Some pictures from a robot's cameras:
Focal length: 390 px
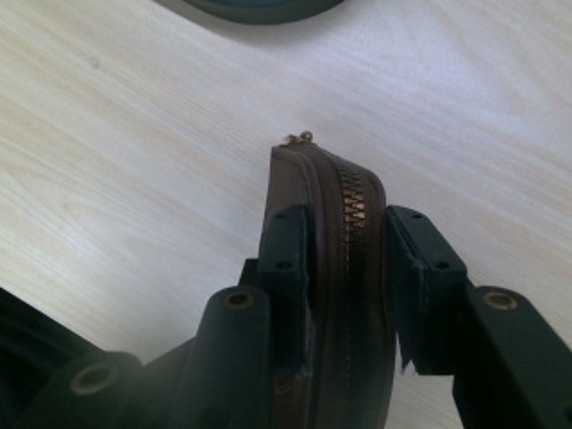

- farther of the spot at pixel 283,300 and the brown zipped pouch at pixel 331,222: The brown zipped pouch at pixel 331,222.
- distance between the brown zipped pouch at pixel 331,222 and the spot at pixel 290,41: 12.2 centimetres.
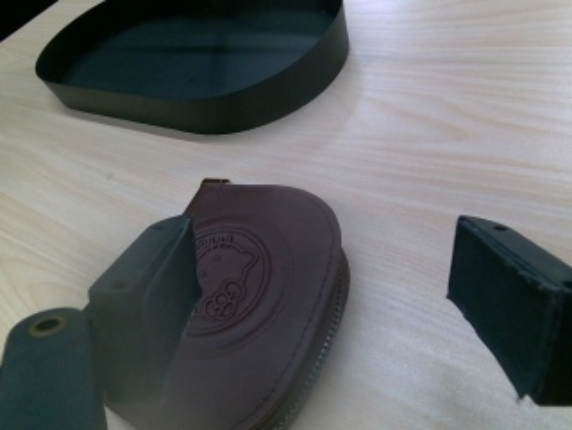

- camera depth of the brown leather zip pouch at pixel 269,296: 14.3 centimetres.
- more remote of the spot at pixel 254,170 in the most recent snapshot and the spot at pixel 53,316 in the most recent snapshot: The spot at pixel 254,170 in the most recent snapshot.
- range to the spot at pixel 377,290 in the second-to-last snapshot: 10.8 centimetres.
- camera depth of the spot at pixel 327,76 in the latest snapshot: 25.1 centimetres.
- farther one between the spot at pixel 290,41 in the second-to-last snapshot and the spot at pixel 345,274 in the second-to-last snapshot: The spot at pixel 290,41 in the second-to-last snapshot.
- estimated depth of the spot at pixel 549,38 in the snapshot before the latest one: 17.5 centimetres.
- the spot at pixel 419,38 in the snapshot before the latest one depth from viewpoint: 18.5 centimetres.
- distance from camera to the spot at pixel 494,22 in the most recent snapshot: 24.7 centimetres.
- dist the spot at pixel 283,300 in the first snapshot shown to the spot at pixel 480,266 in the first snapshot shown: 16.1 centimetres.
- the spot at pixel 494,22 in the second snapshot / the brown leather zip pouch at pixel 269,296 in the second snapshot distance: 23.3 centimetres.
